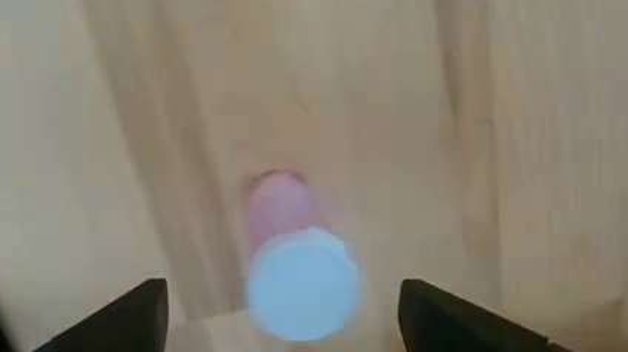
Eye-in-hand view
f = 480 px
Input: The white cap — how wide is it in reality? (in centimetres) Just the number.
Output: 2.5
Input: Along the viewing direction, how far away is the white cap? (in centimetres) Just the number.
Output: 11.0
